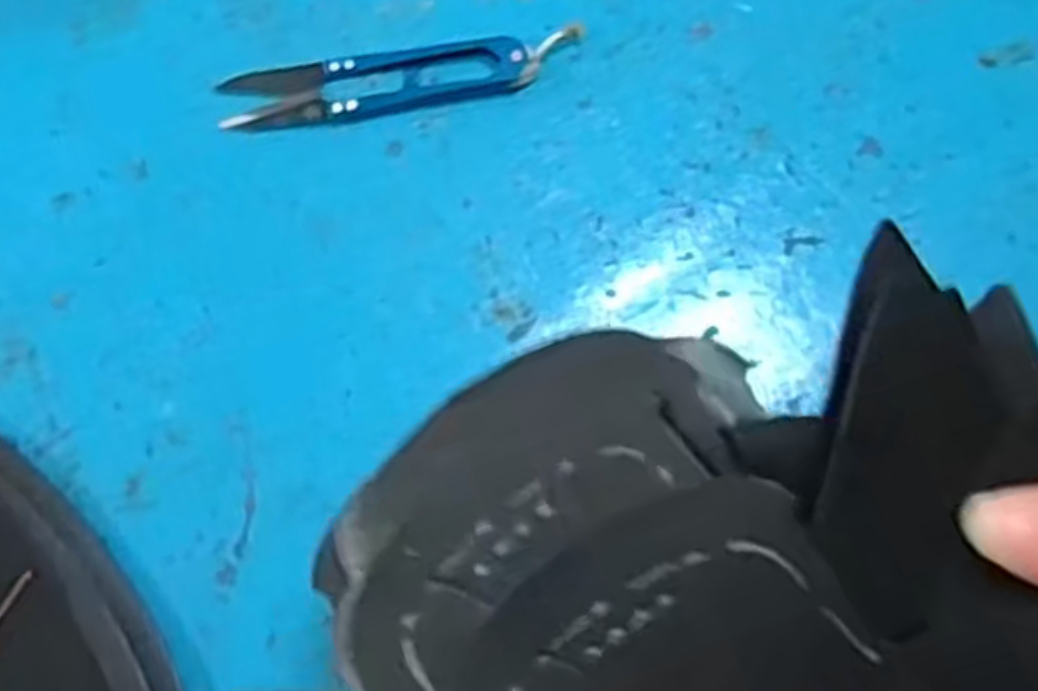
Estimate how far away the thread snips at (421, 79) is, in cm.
38.9
